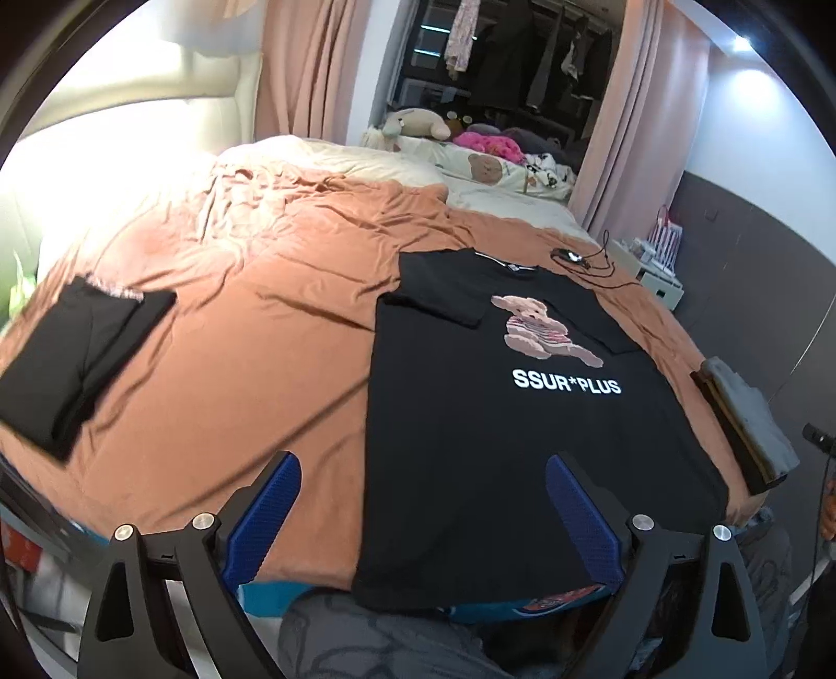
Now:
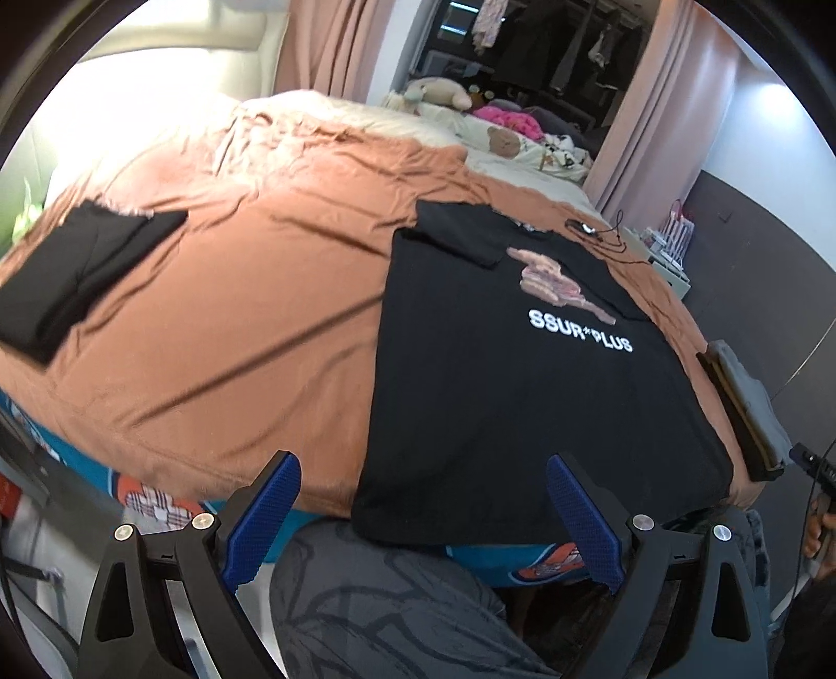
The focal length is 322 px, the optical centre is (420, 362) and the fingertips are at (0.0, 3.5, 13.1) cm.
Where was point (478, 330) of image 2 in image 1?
[462, 403]
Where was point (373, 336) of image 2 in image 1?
[361, 425]
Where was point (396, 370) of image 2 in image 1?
[384, 459]
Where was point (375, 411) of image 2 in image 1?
[367, 503]
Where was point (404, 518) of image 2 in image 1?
[398, 592]
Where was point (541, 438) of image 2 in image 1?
[533, 499]
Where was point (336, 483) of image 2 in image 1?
[337, 569]
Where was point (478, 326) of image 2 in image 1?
[462, 398]
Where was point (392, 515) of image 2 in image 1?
[387, 591]
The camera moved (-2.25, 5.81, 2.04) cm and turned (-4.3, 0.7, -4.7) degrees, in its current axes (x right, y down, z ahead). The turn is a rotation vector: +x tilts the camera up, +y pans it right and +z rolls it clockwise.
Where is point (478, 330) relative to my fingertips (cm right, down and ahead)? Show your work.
Match in image 1: (462, 403)
Lens distortion: small
Corrected for the turn = (462, 403) rotated by (4.3, -0.7, 4.7) degrees = (455, 382)
Parallax in y = 382 - 330 = 52 px
Pixels from centre = 382 - 362 = 20 px
Depth = (focal length × move down - pixels from centre × move ahead) / parallax = (322 × 5.81 - 20 × 2.04) / 52 = (1870.82 - 40.8) / 52 = 1830.02 / 52 = 35.2 cm
Right of the camera ≈ 6.5 cm
Down from the camera ≈ -3.5 cm
Offset = (right, down, depth) - fingertips = (6.5, -3.5, 35.2) - (0.0, 3.5, 13.1) = (6.5, -7.0, 22.1) cm
Would the fingertips close on that exact spot? no
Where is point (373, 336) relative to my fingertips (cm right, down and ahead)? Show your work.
Match in image 1: (361, 425)
Lens distortion: small
Corrected for the turn = (361, 425) rotated by (4.3, -0.7, 4.7) degrees = (354, 395)
Parallax in y = 395 - 336 = 59 px
Pixels from centre = 395 - 362 = 33 px
Depth = (focal length × move down - pixels from centre × move ahead) / parallax = (322 × 5.81 - 33 × 2.04) / 59 = (1870.82 - 67.32) / 59 = 1803.5 / 59 = 30.6 cm
Right of the camera = (x - centre x) × depth / focal length = (373 - 420) × 30.6 / 322 = -4.5 cm
Down from the camera = (y - centre y) × depth / focal length = (336 - 362) × 30.6 / 322 = -2.5 cm
Offset = (right, down, depth) - fingertips = (-4.5, -2.5, 30.6) - (0.0, 3.5, 13.1) = (-4.5, -6.0, 17.5) cm
Would the fingertips close on that exact spot? no
